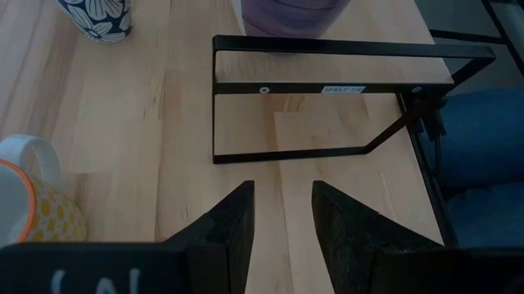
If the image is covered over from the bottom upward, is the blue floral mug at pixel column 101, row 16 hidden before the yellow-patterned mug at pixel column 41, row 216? no
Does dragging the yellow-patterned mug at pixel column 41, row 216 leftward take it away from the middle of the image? yes
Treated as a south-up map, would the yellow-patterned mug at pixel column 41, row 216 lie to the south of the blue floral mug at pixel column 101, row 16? no
